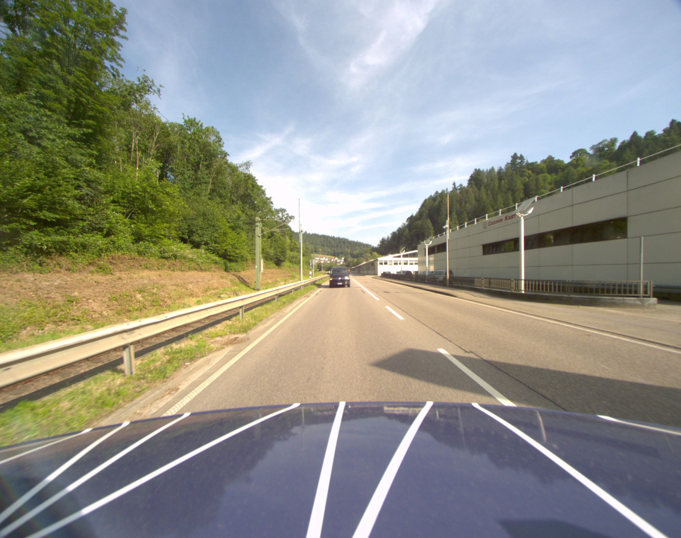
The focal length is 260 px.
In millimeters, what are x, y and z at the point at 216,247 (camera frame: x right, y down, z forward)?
(-14472, -2453, 30455)

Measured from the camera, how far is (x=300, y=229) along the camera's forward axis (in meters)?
18.8

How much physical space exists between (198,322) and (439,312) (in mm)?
7777

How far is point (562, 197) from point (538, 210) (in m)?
2.34

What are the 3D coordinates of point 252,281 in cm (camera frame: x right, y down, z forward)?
(-1075, 160, 3198)

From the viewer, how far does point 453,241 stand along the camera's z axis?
120 ft

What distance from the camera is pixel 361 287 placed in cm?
2451

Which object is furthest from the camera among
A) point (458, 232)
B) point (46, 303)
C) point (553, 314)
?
point (458, 232)

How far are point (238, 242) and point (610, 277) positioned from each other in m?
35.1

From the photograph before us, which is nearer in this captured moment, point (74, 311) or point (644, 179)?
point (74, 311)

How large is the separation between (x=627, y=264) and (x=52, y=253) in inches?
1193

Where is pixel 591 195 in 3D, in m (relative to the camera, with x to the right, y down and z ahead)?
(15.98, -4.62, 16.33)

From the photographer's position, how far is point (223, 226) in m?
31.6

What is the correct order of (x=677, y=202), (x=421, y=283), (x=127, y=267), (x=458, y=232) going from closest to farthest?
(x=677, y=202) → (x=127, y=267) → (x=421, y=283) → (x=458, y=232)

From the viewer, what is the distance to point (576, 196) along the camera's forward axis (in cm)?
1723

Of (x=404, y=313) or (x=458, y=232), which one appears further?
(x=458, y=232)

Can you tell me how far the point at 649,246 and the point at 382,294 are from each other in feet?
46.3

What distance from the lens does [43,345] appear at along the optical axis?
850cm

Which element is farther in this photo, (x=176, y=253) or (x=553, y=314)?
(x=176, y=253)

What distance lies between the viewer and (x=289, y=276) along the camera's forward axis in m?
51.8

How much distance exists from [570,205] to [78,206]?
29858mm

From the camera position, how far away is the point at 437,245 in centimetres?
4432

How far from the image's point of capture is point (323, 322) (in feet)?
27.8
